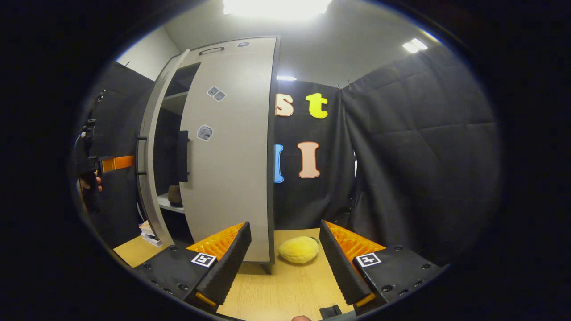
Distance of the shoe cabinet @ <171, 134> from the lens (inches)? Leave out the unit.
20.2
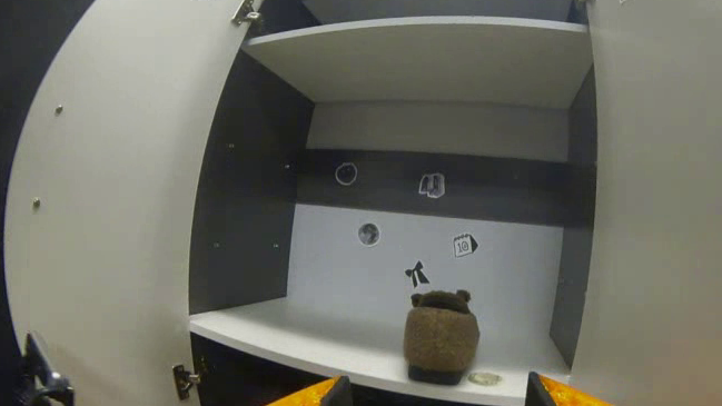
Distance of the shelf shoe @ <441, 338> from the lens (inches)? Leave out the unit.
12.2
